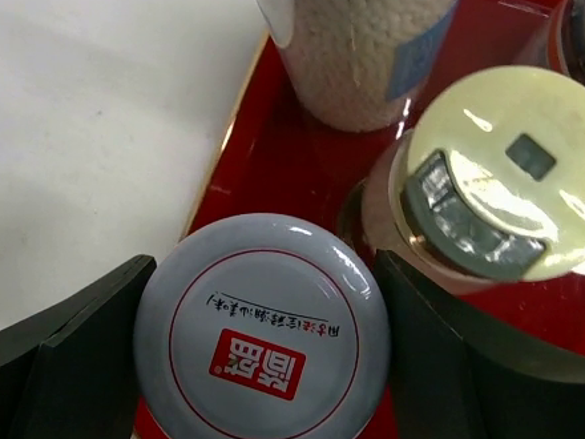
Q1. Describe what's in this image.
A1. A black gripper is around a container with a white round lid bearing a red logo, with other containers, one with a pale yellow lid, on a red surface beside a white one.

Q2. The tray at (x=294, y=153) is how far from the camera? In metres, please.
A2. 0.226 meters

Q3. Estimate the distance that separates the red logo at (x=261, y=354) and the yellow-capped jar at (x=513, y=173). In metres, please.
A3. 0.065 meters

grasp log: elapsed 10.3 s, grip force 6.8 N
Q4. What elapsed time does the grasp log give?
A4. The elapsed time is 10.3 s.

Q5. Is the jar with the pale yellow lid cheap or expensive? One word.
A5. Unknown

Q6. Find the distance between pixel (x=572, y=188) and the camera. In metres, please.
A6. 0.109 meters

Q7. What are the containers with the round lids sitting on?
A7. A red tray-like surface

